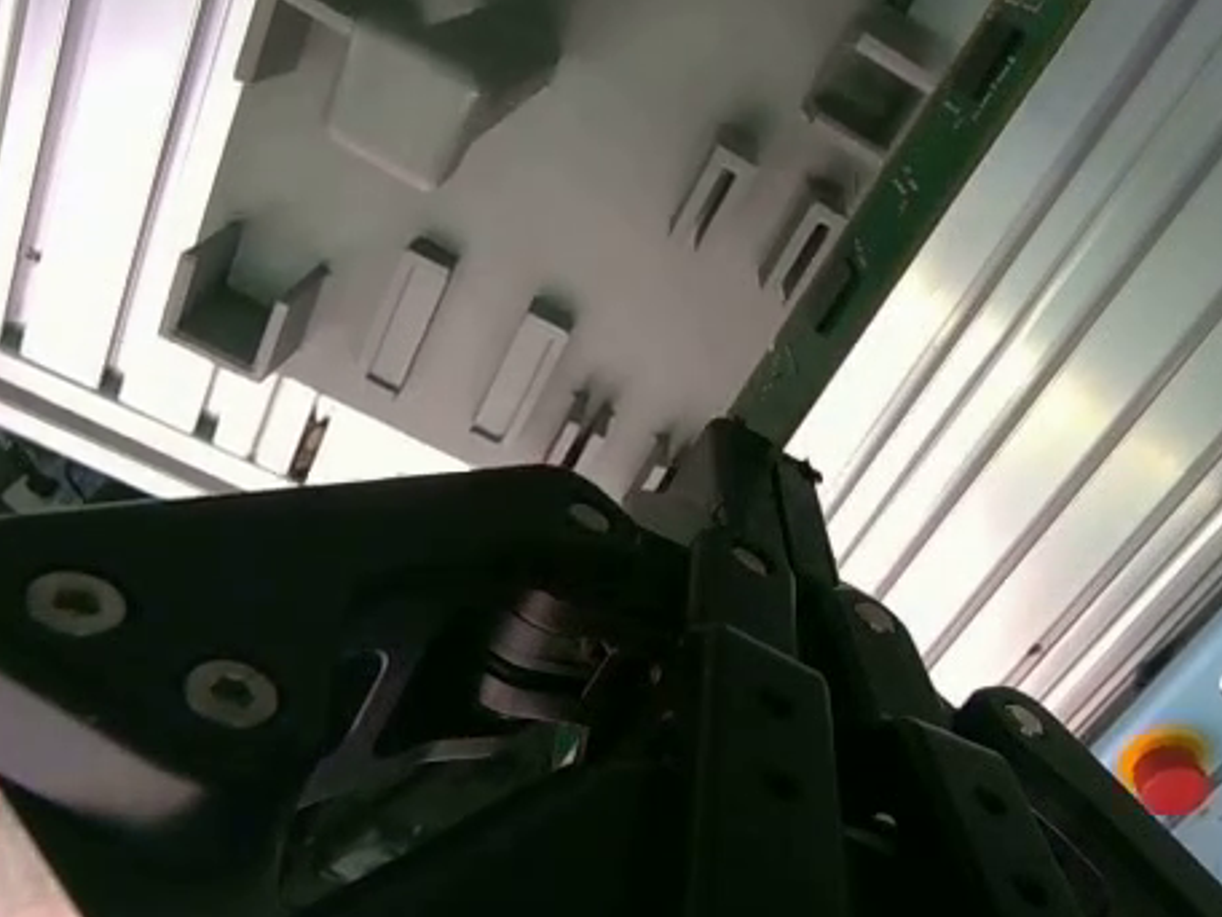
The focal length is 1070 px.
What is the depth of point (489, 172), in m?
0.366
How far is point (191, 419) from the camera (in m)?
0.428
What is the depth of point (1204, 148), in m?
0.359
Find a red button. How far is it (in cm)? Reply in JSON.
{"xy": [1169, 773], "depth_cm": 43.5}
